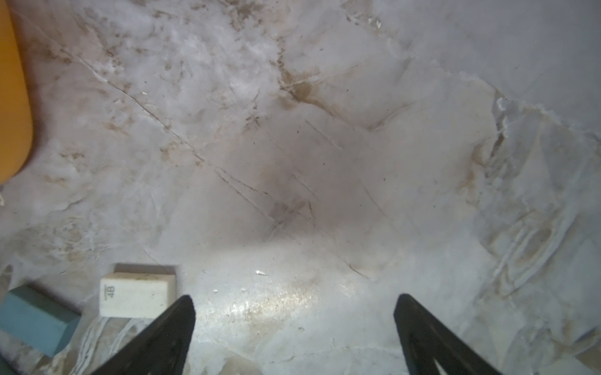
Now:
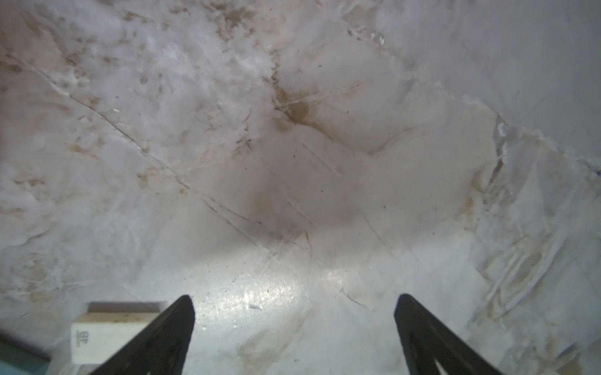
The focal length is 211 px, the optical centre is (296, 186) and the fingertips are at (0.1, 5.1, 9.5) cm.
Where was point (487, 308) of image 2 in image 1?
[494, 285]
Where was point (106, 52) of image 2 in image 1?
[138, 44]
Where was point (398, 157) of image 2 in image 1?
[396, 132]
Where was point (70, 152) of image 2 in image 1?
[106, 129]
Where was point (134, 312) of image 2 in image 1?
[153, 273]
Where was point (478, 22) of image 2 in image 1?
[472, 5]
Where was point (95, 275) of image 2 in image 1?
[121, 238]
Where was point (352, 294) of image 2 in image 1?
[354, 264]
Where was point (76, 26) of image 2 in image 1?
[115, 24]
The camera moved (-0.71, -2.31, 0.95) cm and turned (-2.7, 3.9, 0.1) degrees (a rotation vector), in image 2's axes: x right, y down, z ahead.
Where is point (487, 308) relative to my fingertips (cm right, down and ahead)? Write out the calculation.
Match in image 1: (494, 285)
Lens distortion: small
Without the rotation = (494, 285) rotated by (2.7, -3.9, -0.1) degrees = (465, 268)
Shift in y = 268 - 308 = -40 px
Pixels from centre = 268 - 186 = 82 px
Depth = (focal length * move down - pixels from centre * move ahead) / shift = (211 * (-2.31) - 82 * 0.95) / (-40) = (-487.41 - 77.9) / (-40) = -565.31 / (-40) = 14.1 cm
Right of the camera: about 12.8 cm
Down from the camera: about 7.6 cm
From the fingertips = (right, down, depth) - fingertips = (12.8, 7.6, 14.1) - (0.1, 5.1, 9.5) = (12.7, 2.5, 4.6) cm
If I closed now, would that point be between the fingertips? no
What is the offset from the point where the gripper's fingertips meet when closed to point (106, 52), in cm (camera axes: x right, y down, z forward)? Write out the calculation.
Match in image 1: (138, 44)
Lens distortion: small, but non-square pixels can throw off triangulation
Estimated depth: about 11.7 cm
Right of the camera: about -10.5 cm
Down from the camera: about -7.0 cm
From the fingertips = (right, down, depth) - fingertips = (-10.5, -7.0, 11.7) - (0.1, 5.1, 9.5) = (-10.6, -12.1, 2.2) cm
If I closed now, would that point be between the fingertips? no
